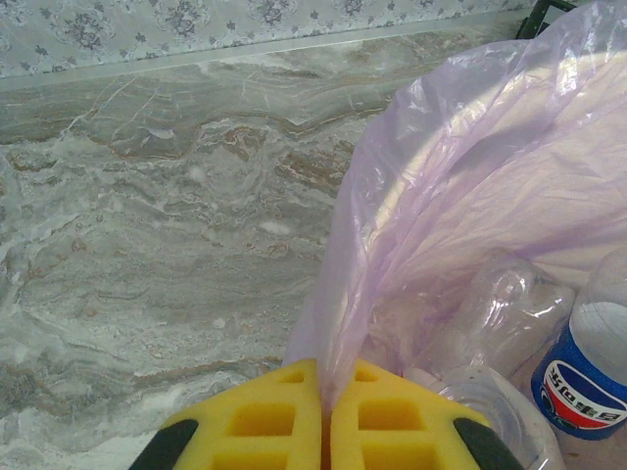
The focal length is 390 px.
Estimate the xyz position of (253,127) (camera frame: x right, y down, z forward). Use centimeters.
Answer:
(-7.9, -13.0, 46.4)

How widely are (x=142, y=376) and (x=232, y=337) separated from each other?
8.6 cm

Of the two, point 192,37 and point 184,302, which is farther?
point 192,37

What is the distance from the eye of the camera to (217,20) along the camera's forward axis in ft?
1.620

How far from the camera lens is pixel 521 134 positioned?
0.128 metres

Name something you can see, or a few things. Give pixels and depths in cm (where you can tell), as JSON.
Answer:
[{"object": "blue label", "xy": [588, 377], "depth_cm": 18.8}, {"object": "pink bag", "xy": [470, 196]}]

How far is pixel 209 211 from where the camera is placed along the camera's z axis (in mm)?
416

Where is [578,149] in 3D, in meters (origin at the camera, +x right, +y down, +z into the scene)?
(0.102, -0.034, 0.149)

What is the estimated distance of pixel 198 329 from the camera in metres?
0.367

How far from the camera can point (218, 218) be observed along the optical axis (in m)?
0.413

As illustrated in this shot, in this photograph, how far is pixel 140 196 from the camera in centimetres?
41.5

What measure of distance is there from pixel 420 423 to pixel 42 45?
0.587 m

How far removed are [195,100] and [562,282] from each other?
433 mm

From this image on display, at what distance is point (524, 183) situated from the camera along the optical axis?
0.526 feet

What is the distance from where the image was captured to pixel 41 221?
0.394m

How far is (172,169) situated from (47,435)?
275 millimetres

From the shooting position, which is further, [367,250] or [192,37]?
[192,37]
